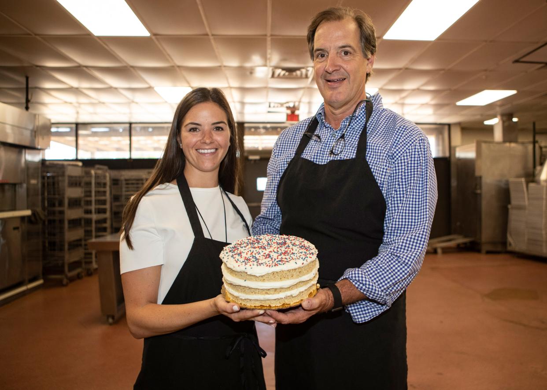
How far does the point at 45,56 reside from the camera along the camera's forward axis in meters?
5.27

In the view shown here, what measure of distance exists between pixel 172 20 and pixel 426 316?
15.5 ft

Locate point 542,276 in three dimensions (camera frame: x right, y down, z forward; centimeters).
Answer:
(476, 144, 635)

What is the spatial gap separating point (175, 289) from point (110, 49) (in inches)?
188

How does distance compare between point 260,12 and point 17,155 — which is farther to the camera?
point 17,155

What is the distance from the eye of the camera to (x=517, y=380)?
2977 millimetres

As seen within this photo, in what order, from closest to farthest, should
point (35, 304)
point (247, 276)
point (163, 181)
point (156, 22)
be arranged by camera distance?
point (247, 276) → point (163, 181) → point (156, 22) → point (35, 304)

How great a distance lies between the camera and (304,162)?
162 centimetres

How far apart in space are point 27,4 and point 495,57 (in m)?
6.20

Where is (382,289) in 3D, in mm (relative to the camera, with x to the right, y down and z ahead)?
(395, 346, 1307)

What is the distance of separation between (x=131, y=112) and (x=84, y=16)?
4835 millimetres

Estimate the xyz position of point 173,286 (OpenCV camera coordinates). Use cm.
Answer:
(-39, 36, 141)

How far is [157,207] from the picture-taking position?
1449mm

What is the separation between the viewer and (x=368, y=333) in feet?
4.76

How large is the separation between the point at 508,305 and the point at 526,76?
13.5ft

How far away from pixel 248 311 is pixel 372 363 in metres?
0.64

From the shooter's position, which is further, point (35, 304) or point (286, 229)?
point (35, 304)

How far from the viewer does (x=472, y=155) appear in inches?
358

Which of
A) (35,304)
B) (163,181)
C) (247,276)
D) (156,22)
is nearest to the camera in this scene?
(247,276)

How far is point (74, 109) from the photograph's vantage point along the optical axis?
837cm

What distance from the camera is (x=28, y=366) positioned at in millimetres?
3299

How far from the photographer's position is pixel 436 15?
164 inches

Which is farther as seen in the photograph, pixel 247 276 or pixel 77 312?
pixel 77 312
